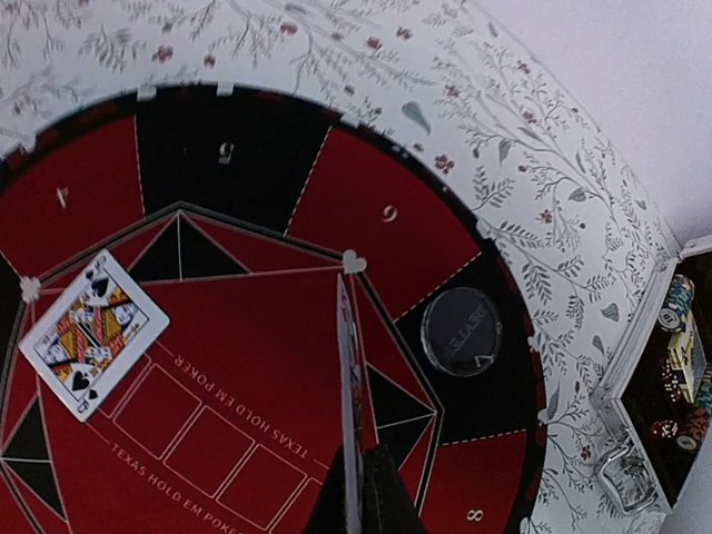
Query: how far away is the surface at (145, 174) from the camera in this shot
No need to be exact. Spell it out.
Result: Twenty-one centimetres.
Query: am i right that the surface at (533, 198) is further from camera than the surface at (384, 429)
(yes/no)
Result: Yes.
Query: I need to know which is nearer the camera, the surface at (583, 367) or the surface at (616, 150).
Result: The surface at (583, 367).
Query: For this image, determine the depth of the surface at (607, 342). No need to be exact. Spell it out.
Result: Thirty centimetres.
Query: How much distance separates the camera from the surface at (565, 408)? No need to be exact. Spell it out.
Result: Twenty-six centimetres.
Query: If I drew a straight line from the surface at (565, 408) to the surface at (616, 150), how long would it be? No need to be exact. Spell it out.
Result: Thirty-two centimetres.
